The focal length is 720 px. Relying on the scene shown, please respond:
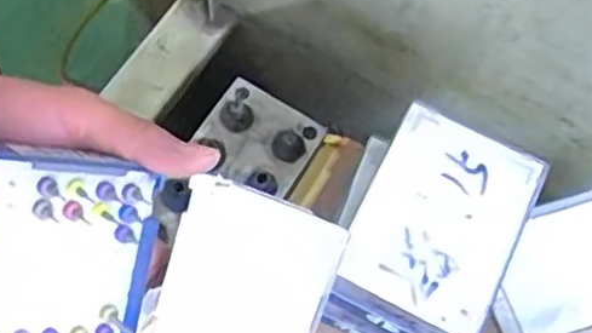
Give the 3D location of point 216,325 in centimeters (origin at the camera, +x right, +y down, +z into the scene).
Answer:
(-3.9, 7.7, 34.9)

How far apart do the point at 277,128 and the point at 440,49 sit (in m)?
0.129

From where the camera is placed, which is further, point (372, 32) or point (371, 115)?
point (371, 115)

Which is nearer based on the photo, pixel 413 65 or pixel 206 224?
pixel 206 224

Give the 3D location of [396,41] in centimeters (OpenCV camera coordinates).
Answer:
(7.4, -9.1, 54.0)

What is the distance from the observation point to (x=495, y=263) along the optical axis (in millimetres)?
353

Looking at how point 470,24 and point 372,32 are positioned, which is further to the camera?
point 372,32

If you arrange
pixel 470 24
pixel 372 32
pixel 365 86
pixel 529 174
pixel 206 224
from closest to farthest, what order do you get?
1. pixel 206 224
2. pixel 529 174
3. pixel 470 24
4. pixel 372 32
5. pixel 365 86

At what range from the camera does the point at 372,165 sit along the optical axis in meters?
0.427

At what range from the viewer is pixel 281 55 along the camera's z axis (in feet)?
2.077

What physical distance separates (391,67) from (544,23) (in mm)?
146

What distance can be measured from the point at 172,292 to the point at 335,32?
0.293 m

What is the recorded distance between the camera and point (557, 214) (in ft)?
1.603

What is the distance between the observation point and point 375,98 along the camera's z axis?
61.1cm

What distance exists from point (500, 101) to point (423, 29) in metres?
0.080

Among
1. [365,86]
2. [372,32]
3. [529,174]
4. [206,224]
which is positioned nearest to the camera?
[206,224]

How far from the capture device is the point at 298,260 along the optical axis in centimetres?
32.8

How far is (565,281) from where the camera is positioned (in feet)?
1.536

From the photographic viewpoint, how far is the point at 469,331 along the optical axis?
341mm

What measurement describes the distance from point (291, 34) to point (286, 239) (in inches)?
12.38

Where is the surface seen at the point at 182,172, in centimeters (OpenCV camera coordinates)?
(-4.8, 0.3, 30.3)

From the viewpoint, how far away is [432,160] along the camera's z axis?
37.3 centimetres

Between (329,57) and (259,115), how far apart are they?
119mm
